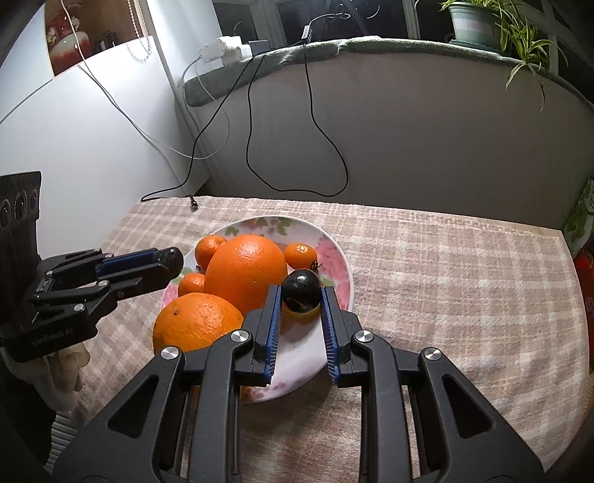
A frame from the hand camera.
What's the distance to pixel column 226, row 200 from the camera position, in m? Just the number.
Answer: 0.342
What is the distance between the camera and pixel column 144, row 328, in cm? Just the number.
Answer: 20.7
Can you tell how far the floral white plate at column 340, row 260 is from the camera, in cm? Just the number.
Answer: 18.3
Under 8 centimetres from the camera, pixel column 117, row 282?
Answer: Nope.
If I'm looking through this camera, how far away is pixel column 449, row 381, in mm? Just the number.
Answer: 51
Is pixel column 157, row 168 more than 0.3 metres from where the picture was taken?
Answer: Yep.
